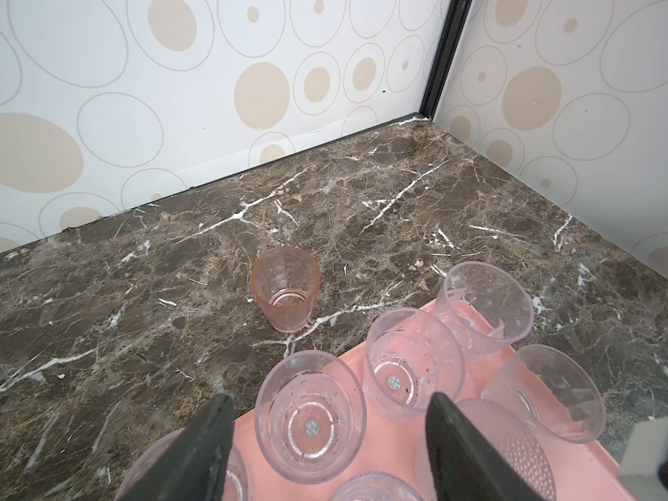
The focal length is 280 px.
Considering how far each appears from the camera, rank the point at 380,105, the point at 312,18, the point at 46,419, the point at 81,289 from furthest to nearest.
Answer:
the point at 380,105
the point at 312,18
the point at 81,289
the point at 46,419

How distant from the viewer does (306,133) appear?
1.937 feet

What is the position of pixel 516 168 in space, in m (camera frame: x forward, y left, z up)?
(0.620, -0.397, 0.168)

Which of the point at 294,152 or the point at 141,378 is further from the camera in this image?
the point at 294,152

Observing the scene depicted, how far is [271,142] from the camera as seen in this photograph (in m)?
0.558

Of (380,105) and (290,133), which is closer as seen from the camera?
(290,133)

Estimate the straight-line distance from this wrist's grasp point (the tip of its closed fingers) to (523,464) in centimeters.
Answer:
18.4

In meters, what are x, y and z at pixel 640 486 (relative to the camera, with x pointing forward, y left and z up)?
(0.107, -0.114, -0.082)

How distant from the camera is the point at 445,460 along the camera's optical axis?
81 millimetres

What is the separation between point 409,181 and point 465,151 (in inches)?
6.67

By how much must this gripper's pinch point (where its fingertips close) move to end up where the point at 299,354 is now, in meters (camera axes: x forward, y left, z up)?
(0.140, 0.026, -0.030)

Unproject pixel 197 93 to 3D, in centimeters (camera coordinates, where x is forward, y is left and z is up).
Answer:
(43.2, 21.2, 22.8)

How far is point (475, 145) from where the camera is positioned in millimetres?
678

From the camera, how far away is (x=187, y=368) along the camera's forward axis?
0.309m

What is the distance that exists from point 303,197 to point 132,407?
34.7 centimetres

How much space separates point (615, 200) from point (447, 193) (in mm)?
290

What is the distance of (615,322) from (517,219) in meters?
0.184

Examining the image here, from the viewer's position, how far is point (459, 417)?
3.18 inches

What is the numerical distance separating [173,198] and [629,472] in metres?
0.547

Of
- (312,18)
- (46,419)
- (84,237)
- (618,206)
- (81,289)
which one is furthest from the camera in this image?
(618,206)

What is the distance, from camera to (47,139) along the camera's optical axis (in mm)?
365

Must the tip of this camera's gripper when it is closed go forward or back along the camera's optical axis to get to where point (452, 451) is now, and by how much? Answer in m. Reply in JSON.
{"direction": "back", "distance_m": 0.018}

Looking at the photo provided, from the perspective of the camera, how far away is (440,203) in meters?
0.498

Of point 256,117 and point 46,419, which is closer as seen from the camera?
point 46,419

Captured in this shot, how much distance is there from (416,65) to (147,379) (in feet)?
2.409

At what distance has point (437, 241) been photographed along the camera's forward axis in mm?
443

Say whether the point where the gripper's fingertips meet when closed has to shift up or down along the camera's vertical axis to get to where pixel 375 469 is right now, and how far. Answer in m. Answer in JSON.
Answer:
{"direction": "down", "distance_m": 0.141}
